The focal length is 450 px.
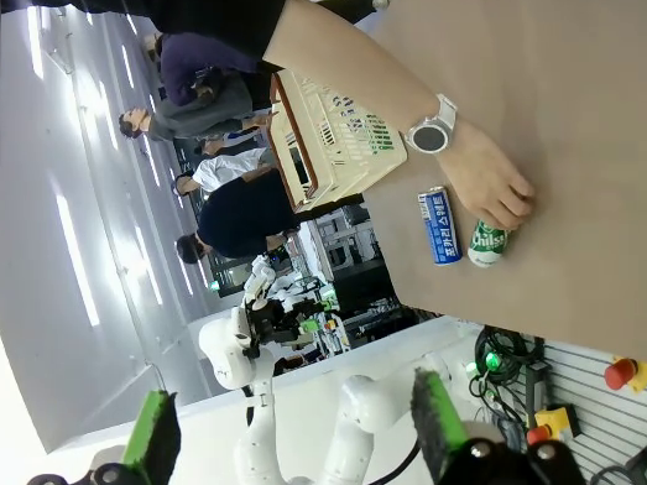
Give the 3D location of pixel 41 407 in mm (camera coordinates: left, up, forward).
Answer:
(1501, -865, 1916)

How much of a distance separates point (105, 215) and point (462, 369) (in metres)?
3.825

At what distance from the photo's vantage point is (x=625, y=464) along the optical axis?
1.808 ft

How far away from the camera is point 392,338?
223.0 centimetres

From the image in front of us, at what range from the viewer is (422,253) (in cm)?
98.5

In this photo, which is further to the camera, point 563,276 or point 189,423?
point 189,423

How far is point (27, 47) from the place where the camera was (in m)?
2.841

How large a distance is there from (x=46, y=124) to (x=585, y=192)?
3.699m

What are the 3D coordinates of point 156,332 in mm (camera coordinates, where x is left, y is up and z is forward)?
(1758, -934, 4390)

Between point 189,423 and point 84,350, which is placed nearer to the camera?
point 189,423

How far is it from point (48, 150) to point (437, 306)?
3242mm

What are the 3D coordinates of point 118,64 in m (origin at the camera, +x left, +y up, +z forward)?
(2.785, 2.490, 5.346)

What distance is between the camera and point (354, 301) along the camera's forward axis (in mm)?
4076

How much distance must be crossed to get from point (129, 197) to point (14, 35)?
246.3 centimetres

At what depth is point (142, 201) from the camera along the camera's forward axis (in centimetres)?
523.7

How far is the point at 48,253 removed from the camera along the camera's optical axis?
2592mm

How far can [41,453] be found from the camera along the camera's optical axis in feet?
5.813

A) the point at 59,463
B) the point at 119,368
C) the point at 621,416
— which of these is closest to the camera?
the point at 621,416

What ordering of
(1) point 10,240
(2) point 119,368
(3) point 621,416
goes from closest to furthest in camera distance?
(3) point 621,416 < (1) point 10,240 < (2) point 119,368

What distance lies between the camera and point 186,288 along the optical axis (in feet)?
18.707

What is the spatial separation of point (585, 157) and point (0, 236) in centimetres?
262.7

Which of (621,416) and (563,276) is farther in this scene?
(621,416)

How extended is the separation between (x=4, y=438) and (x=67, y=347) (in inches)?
32.00
